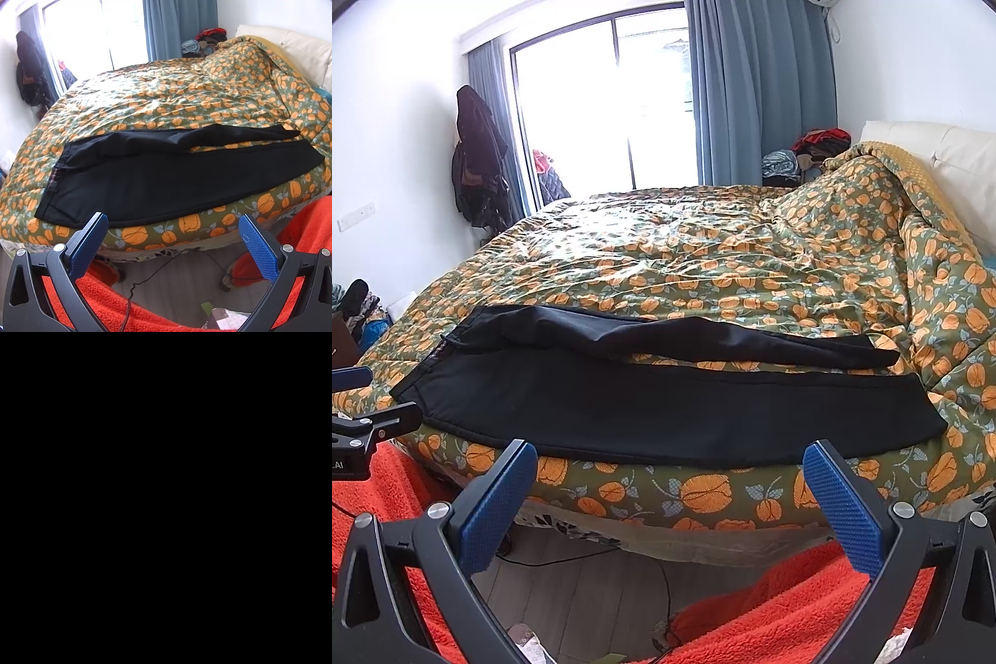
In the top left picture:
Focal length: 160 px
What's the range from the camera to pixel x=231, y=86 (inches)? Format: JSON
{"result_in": 31.3}
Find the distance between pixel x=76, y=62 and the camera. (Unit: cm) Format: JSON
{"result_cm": 230.9}
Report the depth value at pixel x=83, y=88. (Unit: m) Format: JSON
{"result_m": 1.197}
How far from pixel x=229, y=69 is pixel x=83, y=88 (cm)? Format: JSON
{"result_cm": 125.1}
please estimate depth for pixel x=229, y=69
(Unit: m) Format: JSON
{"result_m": 0.927}
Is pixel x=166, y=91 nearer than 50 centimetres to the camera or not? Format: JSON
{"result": false}
